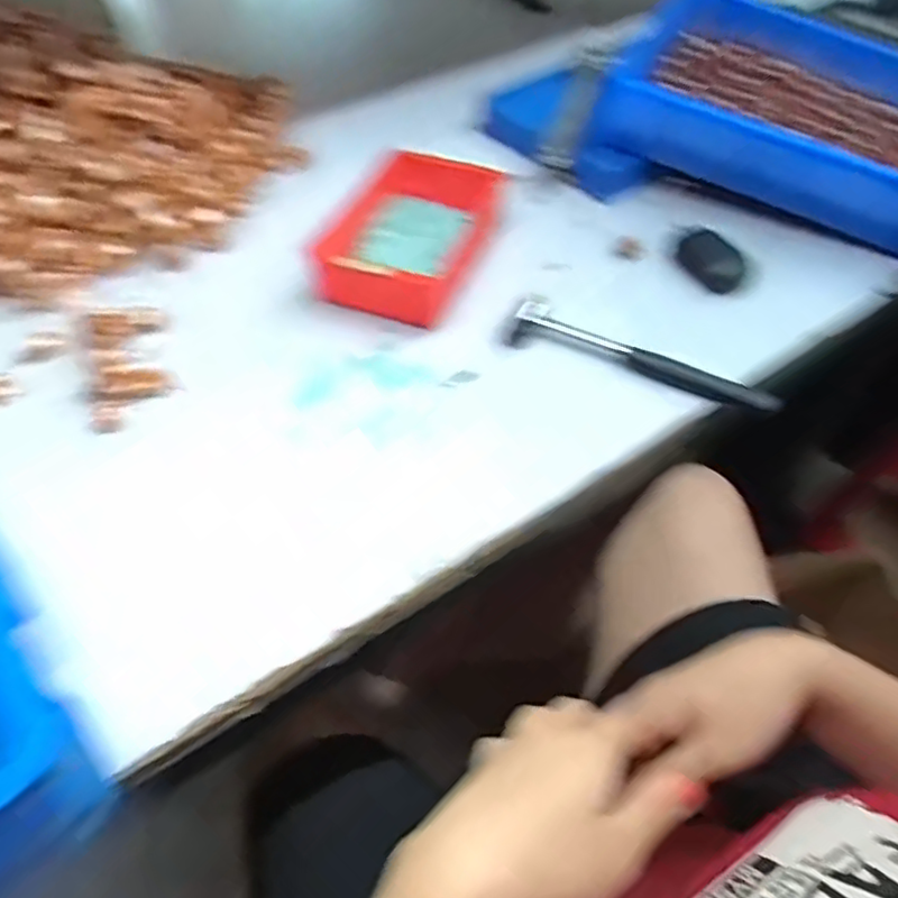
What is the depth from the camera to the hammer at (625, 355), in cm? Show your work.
Edge pixels: (505, 325), (779, 401)
Physical size across the line of sight ≈ 24.8 cm
Size in pixels = sqrt((779 - 505)^2 + (401 - 325)^2) = 284 px
Focal length ≈ 700 px
Distance from the camera = focal length * physical size / size in pixels = 700 * 24.8 / 284 = 61.1 cm
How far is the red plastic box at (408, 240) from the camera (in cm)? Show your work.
Edge pixels: (329, 222), (479, 262)
Physical size across the line of sight ≈ 15.3 cm
Size in pixels = sqrt((479 - 329)^2 + (262 - 222)^2) = 155 px
Distance from the camera = focal length * physical size / size in pixels = 700 * 15.3 / 155 = 69.1 cm
